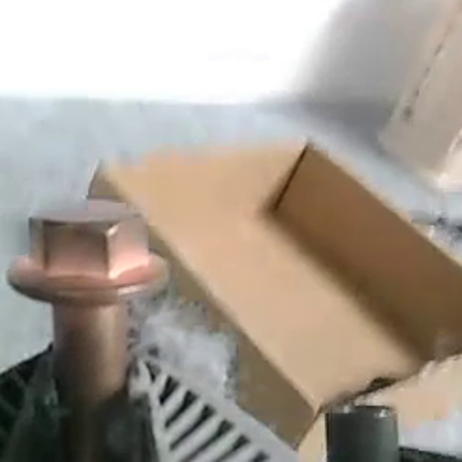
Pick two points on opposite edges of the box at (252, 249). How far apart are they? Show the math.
Physical size ≈ 17.9 cm
Endpoints: (146, 158), (444, 413)
Size in pixels = √((444 - 146)² + (413 - 158)²) = 392 px
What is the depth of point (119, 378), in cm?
11.8
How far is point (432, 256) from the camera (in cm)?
42.2
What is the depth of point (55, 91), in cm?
54.4
